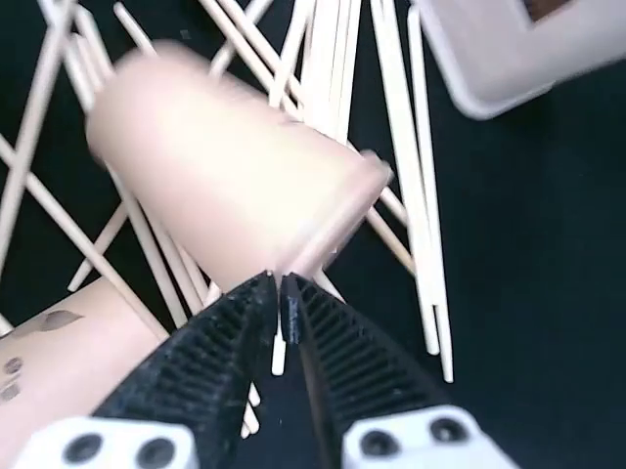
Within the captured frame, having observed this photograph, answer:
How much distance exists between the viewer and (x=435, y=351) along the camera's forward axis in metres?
0.227

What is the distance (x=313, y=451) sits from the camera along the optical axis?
8.45 inches

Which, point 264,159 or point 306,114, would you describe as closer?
point 264,159

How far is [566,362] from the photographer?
0.795ft

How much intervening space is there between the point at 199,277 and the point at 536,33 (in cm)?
17.1

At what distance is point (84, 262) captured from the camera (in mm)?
195

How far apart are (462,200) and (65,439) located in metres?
0.202

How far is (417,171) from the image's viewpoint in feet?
0.731

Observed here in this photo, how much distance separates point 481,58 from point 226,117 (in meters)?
0.123

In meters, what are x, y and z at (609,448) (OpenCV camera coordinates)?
(0.163, 0.121, 0.248)

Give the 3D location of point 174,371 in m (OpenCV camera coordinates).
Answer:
(-0.031, 0.029, 0.093)

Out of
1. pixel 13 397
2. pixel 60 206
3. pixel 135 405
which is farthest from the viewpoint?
pixel 60 206

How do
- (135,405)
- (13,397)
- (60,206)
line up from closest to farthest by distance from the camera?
(135,405)
(13,397)
(60,206)

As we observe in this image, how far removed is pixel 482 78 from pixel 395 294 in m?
0.112

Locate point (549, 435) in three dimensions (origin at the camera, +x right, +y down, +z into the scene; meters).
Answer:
(0.124, 0.109, 0.240)

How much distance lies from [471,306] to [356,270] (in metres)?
0.065

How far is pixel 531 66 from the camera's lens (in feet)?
0.590

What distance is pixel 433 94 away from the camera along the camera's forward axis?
22.7 centimetres

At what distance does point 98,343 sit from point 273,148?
9.1 centimetres

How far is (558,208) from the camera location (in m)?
0.241

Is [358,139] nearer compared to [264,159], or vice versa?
[264,159]

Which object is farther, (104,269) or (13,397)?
(104,269)

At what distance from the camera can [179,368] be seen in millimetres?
94
